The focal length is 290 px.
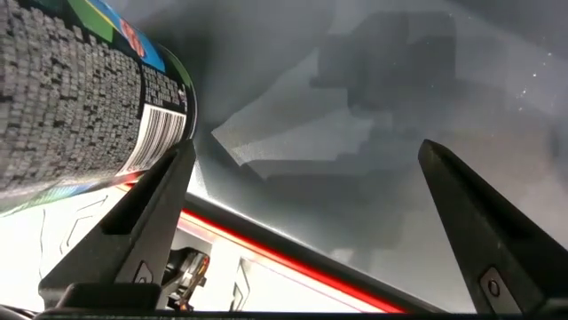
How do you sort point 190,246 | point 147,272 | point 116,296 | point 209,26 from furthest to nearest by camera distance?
point 190,246 > point 209,26 > point 147,272 > point 116,296

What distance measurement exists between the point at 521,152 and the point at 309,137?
109mm

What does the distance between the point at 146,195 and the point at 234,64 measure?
0.262 ft

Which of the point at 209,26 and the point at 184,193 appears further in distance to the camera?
the point at 209,26

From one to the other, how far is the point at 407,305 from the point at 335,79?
0.12 meters

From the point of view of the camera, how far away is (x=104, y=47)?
8.2cm

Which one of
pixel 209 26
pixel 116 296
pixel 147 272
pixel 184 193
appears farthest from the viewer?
pixel 209 26

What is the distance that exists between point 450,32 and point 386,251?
0.12 meters

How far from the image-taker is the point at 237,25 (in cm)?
14.4

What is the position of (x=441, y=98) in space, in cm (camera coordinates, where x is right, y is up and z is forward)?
(7.9, 3.2, 14.8)

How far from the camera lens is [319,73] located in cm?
14.6

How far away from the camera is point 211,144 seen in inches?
5.67

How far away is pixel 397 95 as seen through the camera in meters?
0.15

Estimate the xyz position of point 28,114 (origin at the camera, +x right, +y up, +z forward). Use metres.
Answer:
(-0.057, 0.011, 0.064)

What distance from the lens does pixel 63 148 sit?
0.08m

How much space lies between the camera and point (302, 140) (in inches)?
5.75

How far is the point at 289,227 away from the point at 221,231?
0.04m

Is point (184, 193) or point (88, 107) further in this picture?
point (184, 193)

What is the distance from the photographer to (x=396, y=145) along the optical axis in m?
0.15

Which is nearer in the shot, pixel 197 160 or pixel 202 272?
pixel 197 160

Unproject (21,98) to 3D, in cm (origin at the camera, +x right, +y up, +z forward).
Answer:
(-5.6, 1.4, 6.1)

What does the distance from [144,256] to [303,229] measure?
0.268 ft

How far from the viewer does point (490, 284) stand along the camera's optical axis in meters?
0.08
